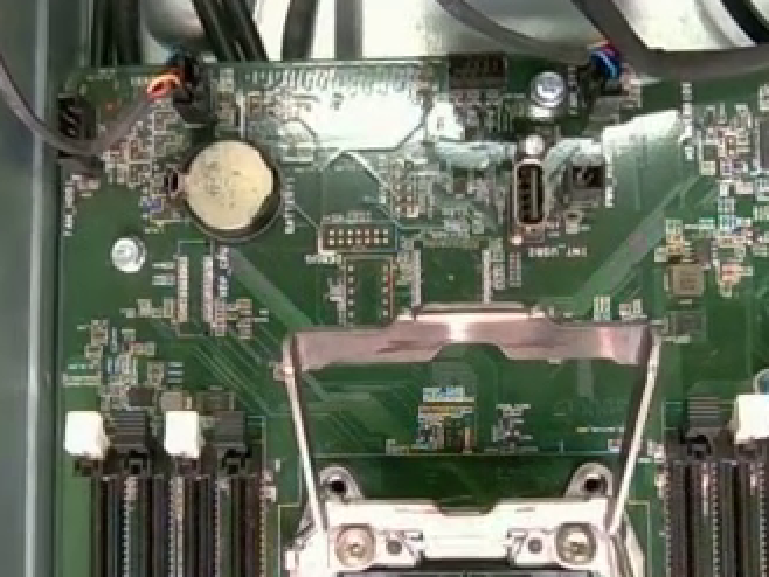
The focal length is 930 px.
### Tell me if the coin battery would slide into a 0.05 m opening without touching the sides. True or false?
True

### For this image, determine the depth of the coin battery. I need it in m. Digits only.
0.202

